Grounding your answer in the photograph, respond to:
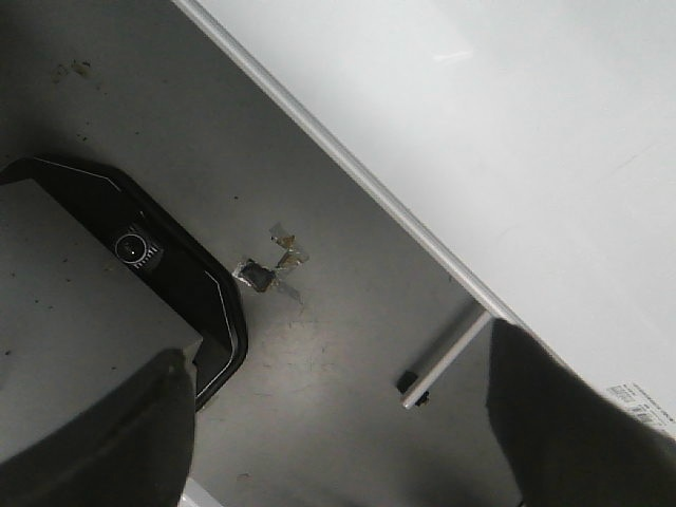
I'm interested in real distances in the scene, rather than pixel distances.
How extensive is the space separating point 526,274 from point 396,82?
166mm

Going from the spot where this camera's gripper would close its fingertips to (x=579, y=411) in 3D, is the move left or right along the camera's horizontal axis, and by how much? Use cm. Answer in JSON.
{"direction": "right", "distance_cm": 3.5}

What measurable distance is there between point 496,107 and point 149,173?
87.1 cm

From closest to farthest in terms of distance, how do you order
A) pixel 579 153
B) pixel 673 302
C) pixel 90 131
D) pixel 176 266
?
pixel 579 153 < pixel 673 302 < pixel 176 266 < pixel 90 131

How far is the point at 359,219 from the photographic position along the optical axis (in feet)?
3.535

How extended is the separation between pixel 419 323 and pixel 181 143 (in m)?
0.615

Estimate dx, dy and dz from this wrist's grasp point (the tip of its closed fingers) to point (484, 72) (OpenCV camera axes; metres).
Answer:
(0.084, -0.130, 0.187)

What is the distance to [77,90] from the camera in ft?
3.392

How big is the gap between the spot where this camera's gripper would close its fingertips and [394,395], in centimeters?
102.7

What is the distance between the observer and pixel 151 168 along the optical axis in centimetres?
104.7

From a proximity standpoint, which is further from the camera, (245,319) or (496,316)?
(245,319)

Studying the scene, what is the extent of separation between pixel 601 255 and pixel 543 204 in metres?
0.049

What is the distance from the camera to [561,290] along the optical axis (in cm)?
37.2

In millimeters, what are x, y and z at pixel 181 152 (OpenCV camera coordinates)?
(-310, -179, 1051)

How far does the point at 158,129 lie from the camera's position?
1.047m

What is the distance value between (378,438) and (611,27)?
0.983 meters

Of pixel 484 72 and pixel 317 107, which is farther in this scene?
pixel 317 107

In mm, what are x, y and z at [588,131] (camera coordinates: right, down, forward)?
(142, -61, 293)

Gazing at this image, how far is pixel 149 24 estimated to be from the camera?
1.041m

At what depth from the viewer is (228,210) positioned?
106.1cm

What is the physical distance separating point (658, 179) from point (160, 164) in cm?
93.4

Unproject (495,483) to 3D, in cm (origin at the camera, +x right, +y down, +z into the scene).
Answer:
(34.3, 51.5, 111.7)

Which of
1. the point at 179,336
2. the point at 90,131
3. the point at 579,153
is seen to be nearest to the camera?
the point at 579,153

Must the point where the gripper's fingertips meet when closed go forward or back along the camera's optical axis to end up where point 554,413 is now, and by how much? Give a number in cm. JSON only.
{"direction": "back", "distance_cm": 3.1}

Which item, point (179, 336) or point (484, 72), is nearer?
point (484, 72)

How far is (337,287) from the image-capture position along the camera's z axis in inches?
42.51

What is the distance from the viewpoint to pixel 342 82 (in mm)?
365
